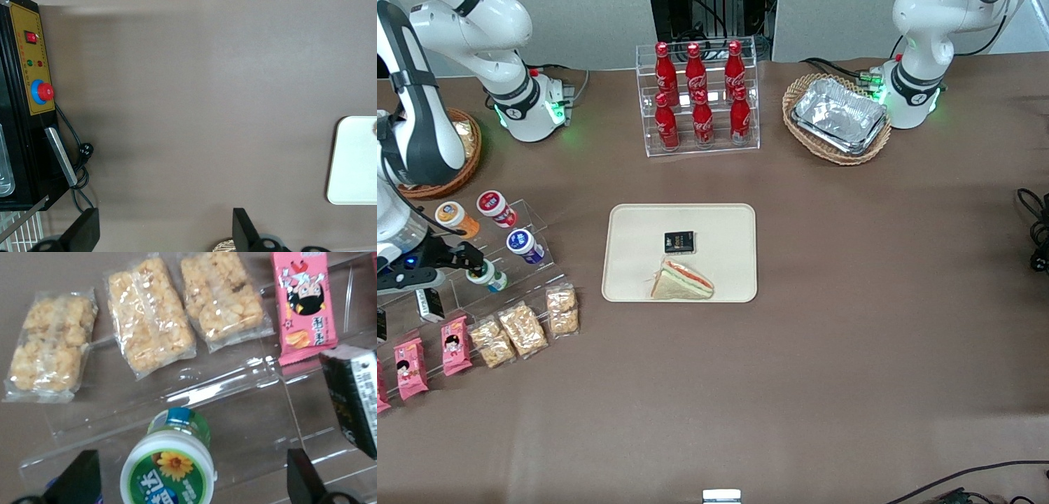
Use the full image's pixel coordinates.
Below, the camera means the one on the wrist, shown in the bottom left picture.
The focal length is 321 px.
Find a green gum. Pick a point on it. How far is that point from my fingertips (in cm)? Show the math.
Where the fingertips would meet: pixel (196, 452), depth: about 15.5 cm
Green gum: pixel (166, 481), depth: about 18.4 cm
Forward = object depth - fingertip depth = 18.4 - 15.5 = 2.9 cm
Right of the fingertips: about -1.9 cm
Down from the fingertips: about 2.7 cm
Straight-line distance = sqrt(forward^2 + right^2 + down^2) = sqrt(2.9^2 + (-1.9)^2 + 2.7^2) = 4.4 cm
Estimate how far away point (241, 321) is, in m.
0.29
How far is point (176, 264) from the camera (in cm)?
34.7
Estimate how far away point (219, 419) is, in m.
0.35
